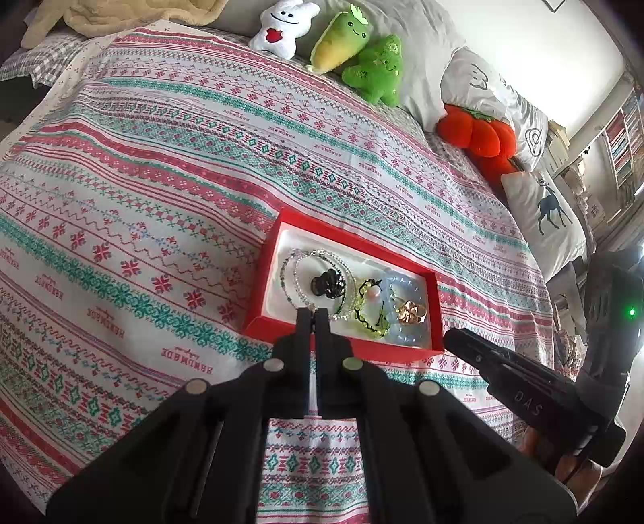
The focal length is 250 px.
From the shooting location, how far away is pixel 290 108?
1.070 feet

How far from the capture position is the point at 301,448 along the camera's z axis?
6.07 inches

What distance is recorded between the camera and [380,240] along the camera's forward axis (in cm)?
28.8

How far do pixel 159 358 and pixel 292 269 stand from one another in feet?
0.392

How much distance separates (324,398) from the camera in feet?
0.217

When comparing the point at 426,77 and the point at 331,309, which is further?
the point at 426,77

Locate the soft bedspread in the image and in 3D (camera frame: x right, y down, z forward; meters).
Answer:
(161, 181), at (-0.139, -0.068, 0.194)

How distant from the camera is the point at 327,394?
2.67 inches

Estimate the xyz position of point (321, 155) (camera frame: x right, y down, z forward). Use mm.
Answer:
(14, -133, 317)

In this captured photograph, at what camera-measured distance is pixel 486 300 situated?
0.359 meters

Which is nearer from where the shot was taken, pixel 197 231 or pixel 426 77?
pixel 197 231

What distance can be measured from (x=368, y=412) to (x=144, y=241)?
187 mm

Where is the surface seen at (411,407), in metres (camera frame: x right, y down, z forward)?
(0.031, 0.046, 0.060)

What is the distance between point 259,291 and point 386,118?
1.449ft

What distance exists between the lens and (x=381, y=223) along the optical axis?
0.293 metres

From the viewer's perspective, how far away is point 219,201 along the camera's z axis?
216 mm

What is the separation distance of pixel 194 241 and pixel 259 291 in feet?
0.237

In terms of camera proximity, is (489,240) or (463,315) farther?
(489,240)
